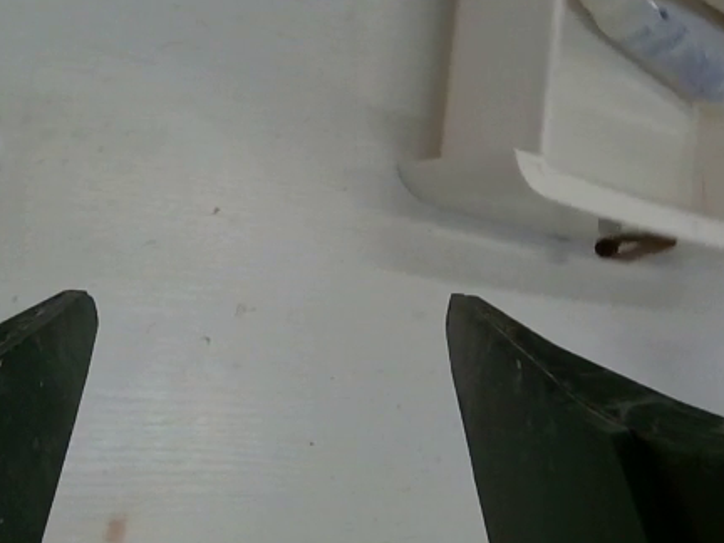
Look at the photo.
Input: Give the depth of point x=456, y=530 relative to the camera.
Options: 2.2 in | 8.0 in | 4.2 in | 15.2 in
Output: 15.2 in
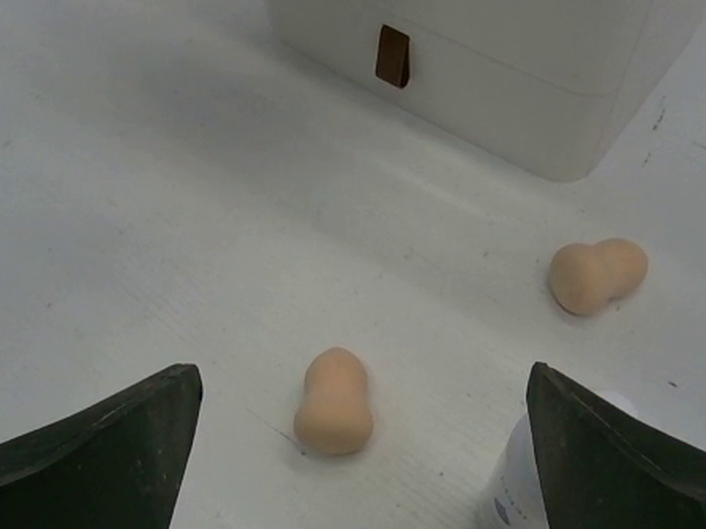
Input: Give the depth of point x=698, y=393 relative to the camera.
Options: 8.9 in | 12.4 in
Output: 12.4 in
